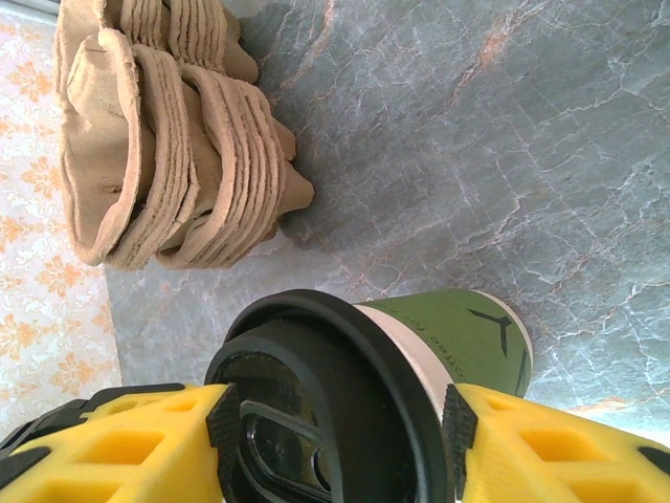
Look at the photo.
Between point <478, 477> and point <416, 62>, which is nearer the lens?
point <478, 477>
nearer the camera? point <250, 259> or point <125, 182>
point <125, 182>
Compute the depth of point <494, 322> in camera coordinates.
173 mm
between point <414, 351> and point <361, 227> which is further from camera
point <361, 227>
For the log: distance between point <414, 351> and point <125, 182>?
136 mm
